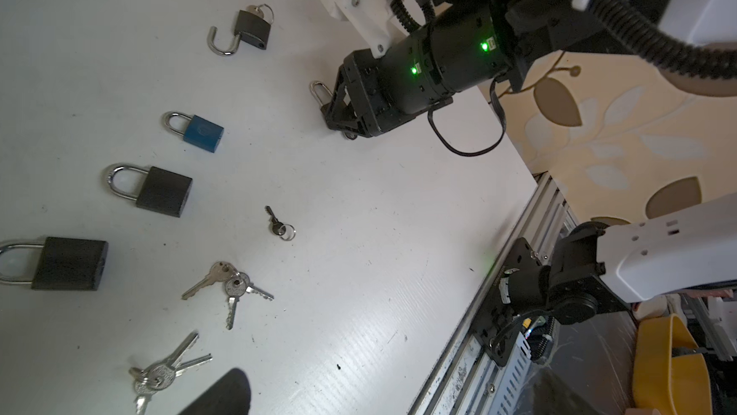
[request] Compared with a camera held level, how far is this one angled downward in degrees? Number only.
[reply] 56
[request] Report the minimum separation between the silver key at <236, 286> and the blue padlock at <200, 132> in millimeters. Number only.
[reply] 105
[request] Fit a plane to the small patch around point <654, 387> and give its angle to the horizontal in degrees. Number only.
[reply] 76
